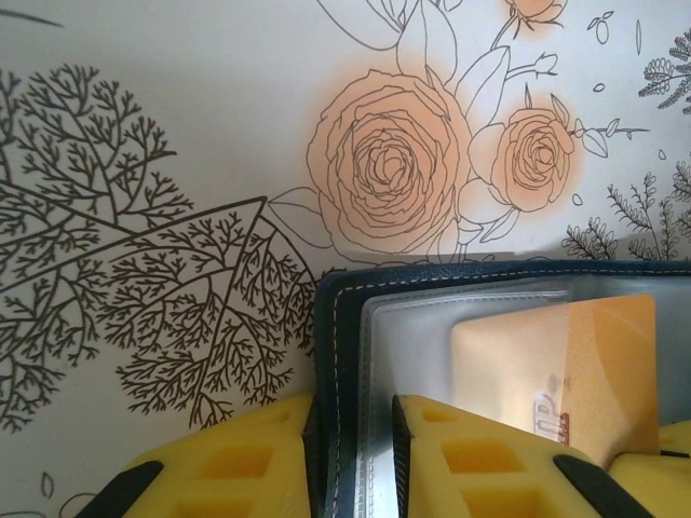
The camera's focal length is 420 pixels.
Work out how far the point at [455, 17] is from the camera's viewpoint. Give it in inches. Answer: Roughly 3.6 inches.
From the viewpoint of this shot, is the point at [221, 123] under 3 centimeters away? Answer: No.
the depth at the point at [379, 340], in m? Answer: I'd say 0.092 meters.
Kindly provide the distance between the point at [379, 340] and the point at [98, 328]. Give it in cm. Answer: Best guess: 5.4 centimeters.
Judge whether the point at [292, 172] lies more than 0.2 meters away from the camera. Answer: No.
